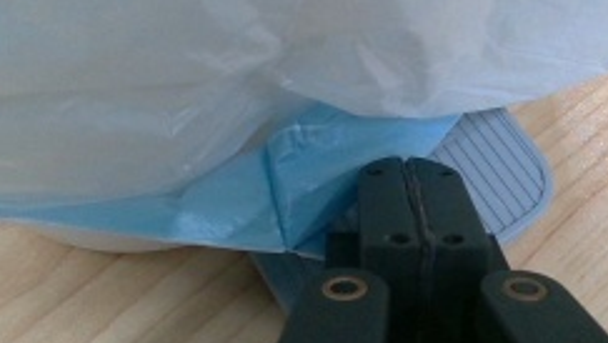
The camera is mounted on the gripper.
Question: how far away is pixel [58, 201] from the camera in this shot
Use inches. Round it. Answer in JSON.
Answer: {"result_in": 3}

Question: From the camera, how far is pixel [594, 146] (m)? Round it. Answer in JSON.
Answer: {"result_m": 0.14}

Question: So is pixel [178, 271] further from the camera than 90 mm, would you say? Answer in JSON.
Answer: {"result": true}

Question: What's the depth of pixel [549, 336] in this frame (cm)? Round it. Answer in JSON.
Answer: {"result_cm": 6}

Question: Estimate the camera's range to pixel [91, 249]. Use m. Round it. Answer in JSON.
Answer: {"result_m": 0.13}

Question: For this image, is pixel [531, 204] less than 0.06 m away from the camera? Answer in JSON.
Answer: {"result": false}

